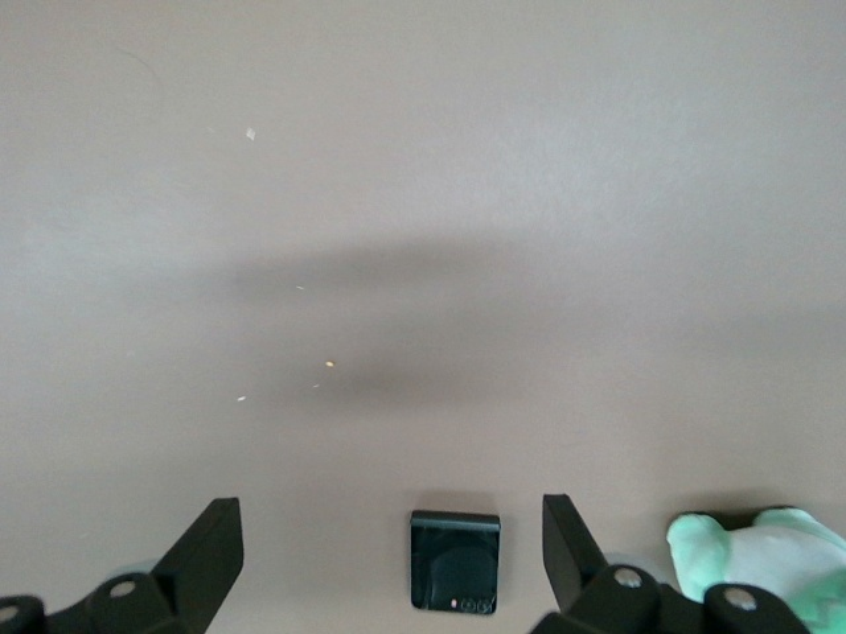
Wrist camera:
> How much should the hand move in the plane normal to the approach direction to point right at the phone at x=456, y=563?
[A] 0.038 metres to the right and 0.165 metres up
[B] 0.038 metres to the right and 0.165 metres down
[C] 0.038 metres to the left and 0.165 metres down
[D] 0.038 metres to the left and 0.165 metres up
B
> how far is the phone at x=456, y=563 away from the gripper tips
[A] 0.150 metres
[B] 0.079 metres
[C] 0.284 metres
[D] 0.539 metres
C
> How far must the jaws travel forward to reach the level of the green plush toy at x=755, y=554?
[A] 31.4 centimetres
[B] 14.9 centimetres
B
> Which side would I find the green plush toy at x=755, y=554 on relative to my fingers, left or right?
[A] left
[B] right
B
